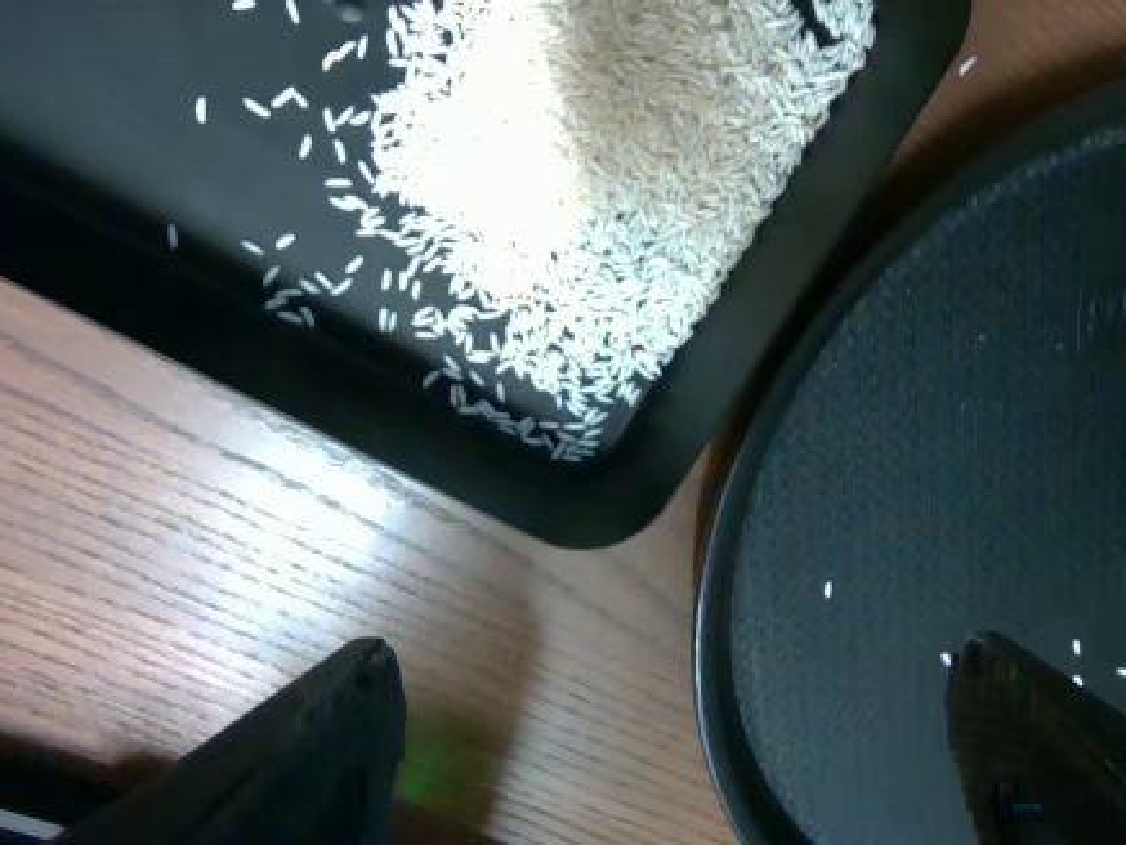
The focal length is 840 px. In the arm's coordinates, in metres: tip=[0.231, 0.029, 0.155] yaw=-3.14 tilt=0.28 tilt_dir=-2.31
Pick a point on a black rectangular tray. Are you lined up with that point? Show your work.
Black rectangular tray: at (45, 37)
Spot straight below the gripper: (572, 361)
Gap right in the image ≈ -0.130 m
Gap up in the image ≈ 0.087 m
Image right, in the arm's axes = (cos(yaw), sin(yaw)) = (cos(-3.14), sin(-3.14)) = (-1.000, -0.002)
Image up, in the arm's axes = (-sin(yaw), cos(yaw)) = (0.002, -1.000)
Move = gap right * image right + gap up * image up = -0.130 * (-1.000, -0.002) + 0.087 * (0.002, -1.000) = (0.130, -0.087) m
New position = tip + move = (0.231, 0.029) + (0.130, -0.087) = (0.361, -0.058) m
Distance to move = sqrt(0.130^2 + (-0.087)^2) = 0.156 m
Lined up (within 0.02 m)? 0.156 >= 0.02, so no
